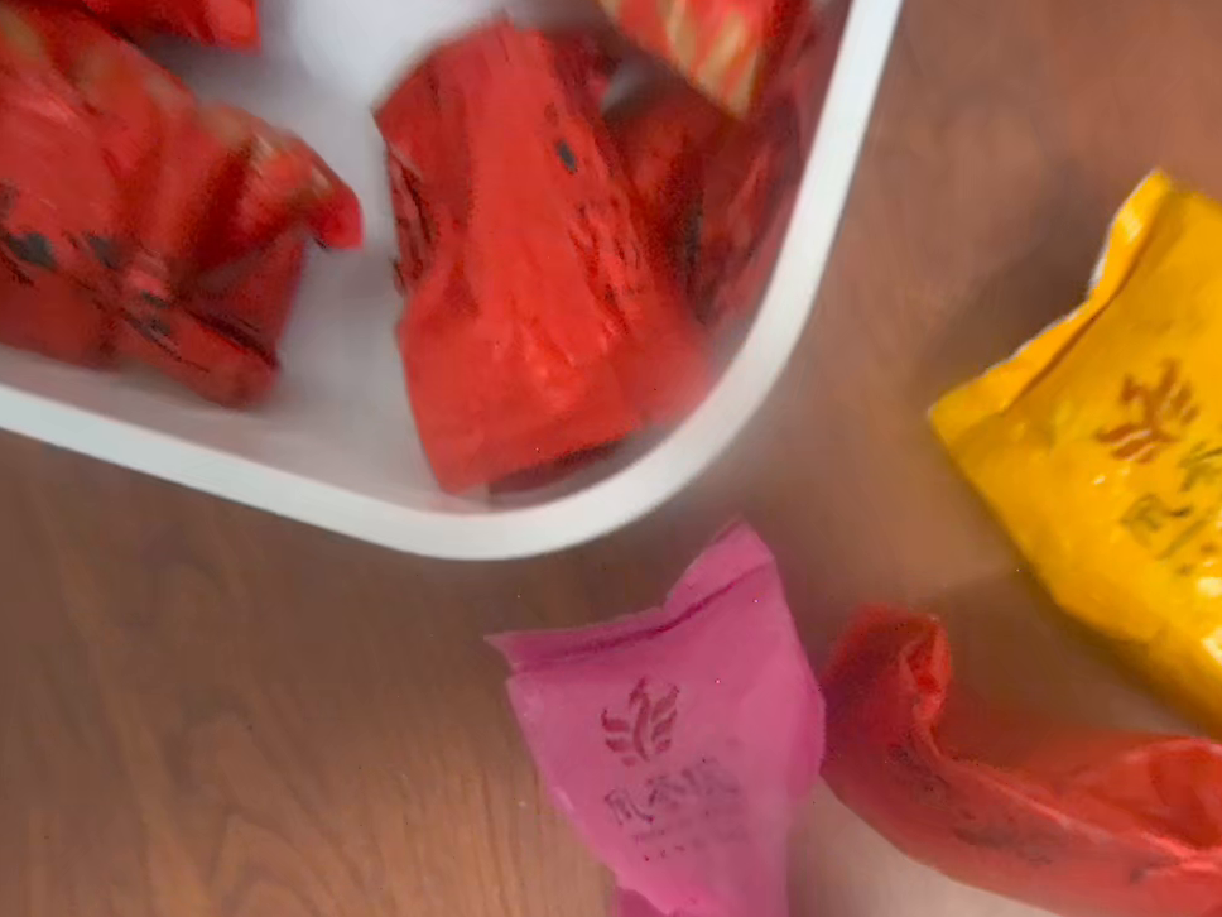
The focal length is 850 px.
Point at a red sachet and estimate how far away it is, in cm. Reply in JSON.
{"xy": [549, 334], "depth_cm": 14.2}
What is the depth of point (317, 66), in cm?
19.0
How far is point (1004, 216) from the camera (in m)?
0.171
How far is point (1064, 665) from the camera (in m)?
0.172
